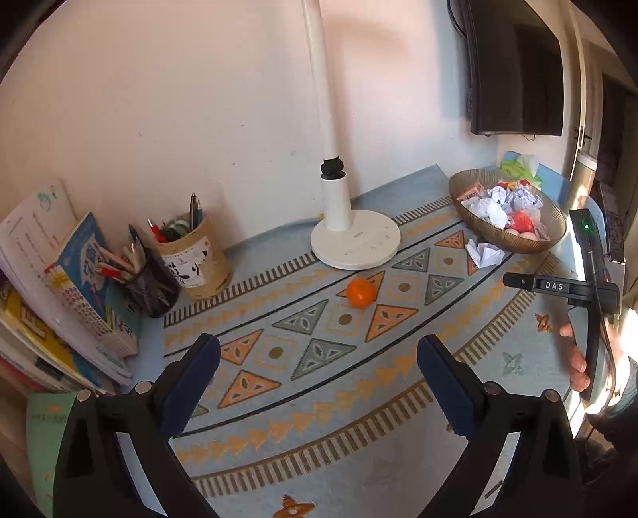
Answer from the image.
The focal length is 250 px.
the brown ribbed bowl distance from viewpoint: 275 mm
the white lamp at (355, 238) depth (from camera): 409 mm
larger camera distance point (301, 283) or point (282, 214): point (282, 214)
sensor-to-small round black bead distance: small round black bead not visible
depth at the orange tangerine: 309 mm
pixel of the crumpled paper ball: (483, 252)
